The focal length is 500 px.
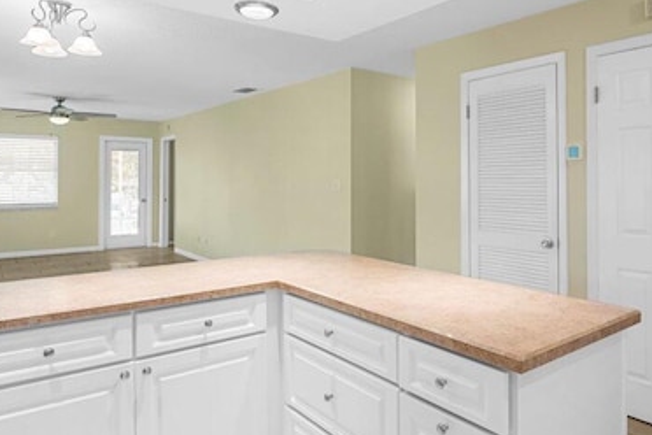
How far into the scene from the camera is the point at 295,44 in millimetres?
4112

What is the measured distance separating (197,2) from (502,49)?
207cm

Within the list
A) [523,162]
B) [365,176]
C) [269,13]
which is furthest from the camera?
[365,176]

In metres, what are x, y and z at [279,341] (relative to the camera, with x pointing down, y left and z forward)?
(0.53, 0.19, 2.28)

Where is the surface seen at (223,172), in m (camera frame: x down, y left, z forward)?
(-0.71, 1.51, 7.69)

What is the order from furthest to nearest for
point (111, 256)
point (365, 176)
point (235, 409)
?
point (111, 256)
point (365, 176)
point (235, 409)

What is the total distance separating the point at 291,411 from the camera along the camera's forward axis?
223 cm

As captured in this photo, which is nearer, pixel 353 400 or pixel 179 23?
pixel 353 400

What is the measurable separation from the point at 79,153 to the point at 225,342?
8.56 m

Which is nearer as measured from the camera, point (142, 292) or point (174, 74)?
point (142, 292)

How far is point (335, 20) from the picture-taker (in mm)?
2789

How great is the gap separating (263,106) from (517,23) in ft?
13.0

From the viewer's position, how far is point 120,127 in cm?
977

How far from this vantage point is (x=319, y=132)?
5.45 m

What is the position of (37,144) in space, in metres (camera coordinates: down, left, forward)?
(-1.32, 4.97, 9.19)

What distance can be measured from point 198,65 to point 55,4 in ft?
5.85

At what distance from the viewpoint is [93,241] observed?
9752mm

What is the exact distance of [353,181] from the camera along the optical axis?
5.02m

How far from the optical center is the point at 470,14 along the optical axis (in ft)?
10.3

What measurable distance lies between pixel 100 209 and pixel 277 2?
826cm

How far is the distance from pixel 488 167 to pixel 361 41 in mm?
1457

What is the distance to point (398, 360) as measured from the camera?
1.63 m

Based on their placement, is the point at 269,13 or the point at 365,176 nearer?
the point at 269,13
